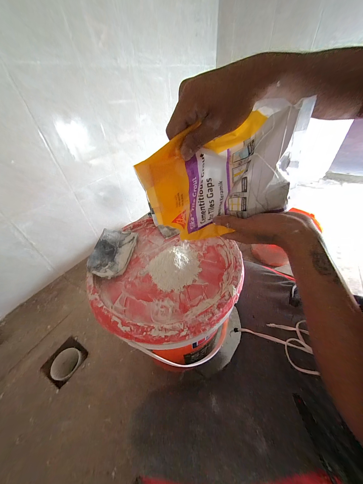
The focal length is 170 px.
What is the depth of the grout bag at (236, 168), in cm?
24.5
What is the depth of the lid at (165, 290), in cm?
31.7
